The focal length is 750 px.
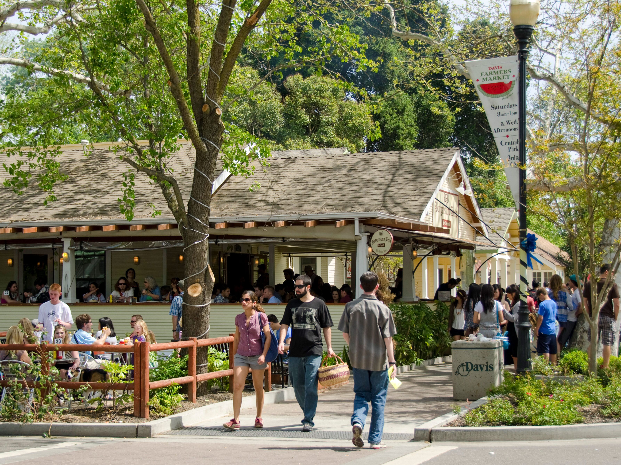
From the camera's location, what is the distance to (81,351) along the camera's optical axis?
946cm

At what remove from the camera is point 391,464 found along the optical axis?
23.3ft

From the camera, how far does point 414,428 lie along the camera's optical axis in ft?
29.0

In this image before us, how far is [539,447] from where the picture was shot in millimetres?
7987

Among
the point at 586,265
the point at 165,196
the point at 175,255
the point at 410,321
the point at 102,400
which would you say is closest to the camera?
the point at 102,400

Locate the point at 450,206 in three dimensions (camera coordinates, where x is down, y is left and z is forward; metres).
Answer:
(-0.68, -3.70, 19.81)

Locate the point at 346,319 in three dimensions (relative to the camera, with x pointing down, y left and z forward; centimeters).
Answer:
(93, -38, 798)

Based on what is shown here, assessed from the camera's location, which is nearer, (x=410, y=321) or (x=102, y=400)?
(x=102, y=400)

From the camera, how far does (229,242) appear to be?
16486mm

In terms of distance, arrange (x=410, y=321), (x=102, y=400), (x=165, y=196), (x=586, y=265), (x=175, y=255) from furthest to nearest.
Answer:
(x=586, y=265) > (x=175, y=255) > (x=410, y=321) > (x=165, y=196) > (x=102, y=400)

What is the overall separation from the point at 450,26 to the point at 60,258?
11439mm

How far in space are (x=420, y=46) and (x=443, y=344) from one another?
29380mm

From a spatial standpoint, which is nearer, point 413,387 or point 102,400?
point 102,400

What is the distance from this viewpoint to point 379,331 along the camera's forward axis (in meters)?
7.75

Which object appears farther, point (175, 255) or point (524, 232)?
point (175, 255)

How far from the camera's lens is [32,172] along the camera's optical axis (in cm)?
2051

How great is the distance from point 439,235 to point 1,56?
1115 centimetres

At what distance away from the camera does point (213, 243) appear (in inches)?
657

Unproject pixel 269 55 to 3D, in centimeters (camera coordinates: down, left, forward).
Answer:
(-318, 74, 1339)

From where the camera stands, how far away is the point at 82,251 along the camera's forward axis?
2041cm

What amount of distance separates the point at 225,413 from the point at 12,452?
3.21m

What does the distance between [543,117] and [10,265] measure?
20007 mm

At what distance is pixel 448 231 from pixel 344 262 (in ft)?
53.5
